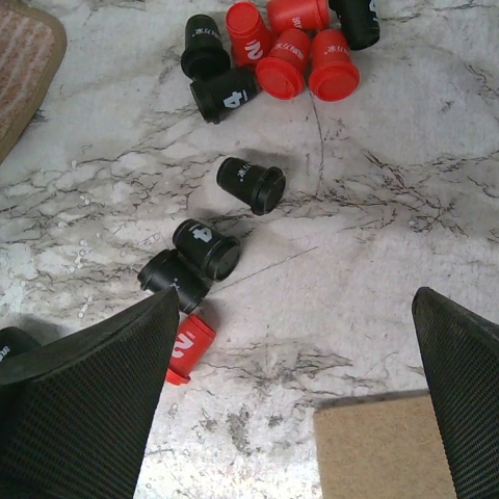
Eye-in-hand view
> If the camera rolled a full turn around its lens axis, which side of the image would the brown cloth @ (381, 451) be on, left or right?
Right.
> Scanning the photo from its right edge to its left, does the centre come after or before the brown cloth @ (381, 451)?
After.
